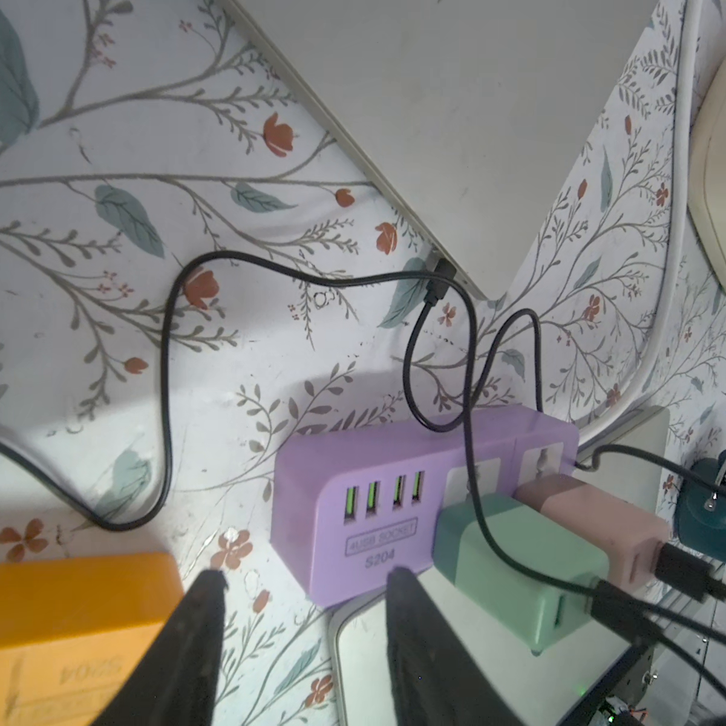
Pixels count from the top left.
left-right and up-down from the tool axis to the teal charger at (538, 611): 7.5 centimetres right, then 4.5 centimetres down
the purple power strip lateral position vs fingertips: 0.8 centimetres right
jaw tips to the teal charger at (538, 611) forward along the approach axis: 2.4 centimetres
